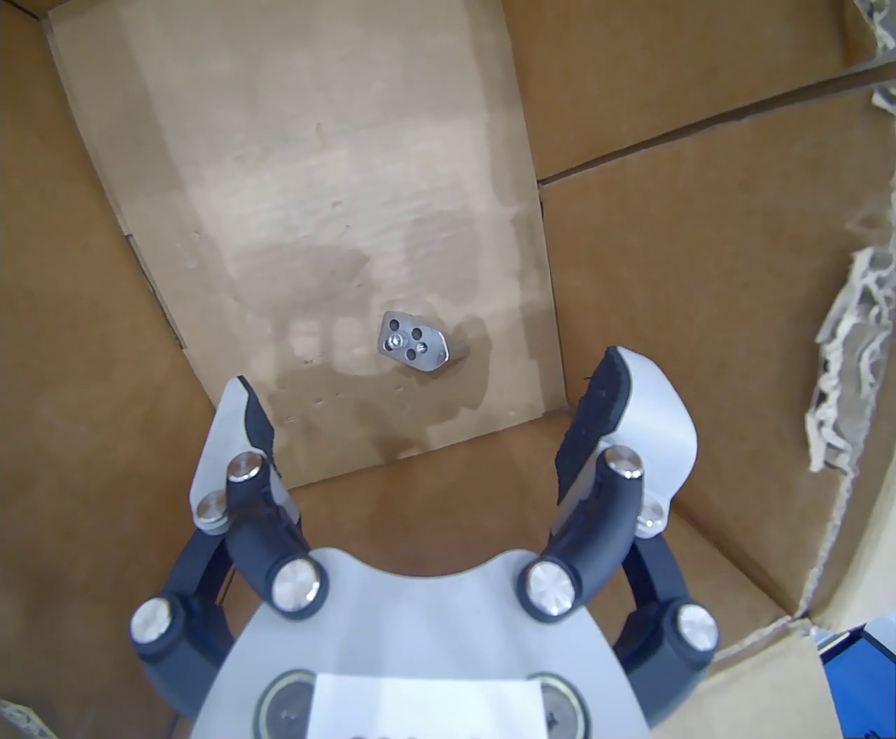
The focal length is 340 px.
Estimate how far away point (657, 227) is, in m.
0.109
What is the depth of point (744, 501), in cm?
10.4
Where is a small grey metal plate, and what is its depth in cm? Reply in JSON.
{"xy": [413, 341], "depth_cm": 18.3}
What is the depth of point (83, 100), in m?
0.142
